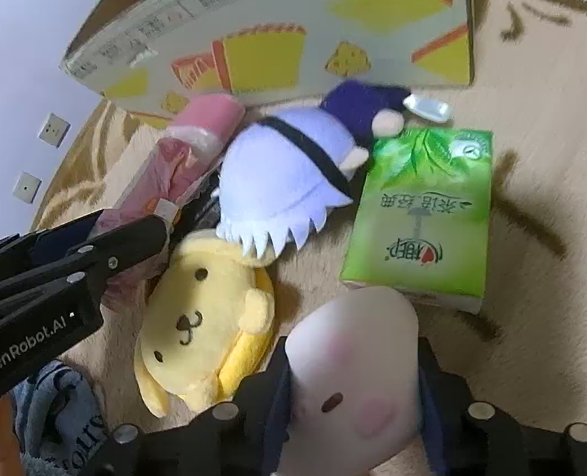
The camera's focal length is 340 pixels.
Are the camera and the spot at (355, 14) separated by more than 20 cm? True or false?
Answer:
false
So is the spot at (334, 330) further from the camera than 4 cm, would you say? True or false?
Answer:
true
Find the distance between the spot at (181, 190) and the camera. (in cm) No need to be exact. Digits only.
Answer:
17
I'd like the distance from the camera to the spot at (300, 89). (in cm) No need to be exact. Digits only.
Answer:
19
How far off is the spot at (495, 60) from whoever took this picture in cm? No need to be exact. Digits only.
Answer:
15
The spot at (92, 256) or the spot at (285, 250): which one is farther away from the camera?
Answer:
spot at (285, 250)
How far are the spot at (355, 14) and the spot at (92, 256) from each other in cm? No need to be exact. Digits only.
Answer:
15
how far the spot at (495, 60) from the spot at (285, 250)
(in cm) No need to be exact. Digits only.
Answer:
16
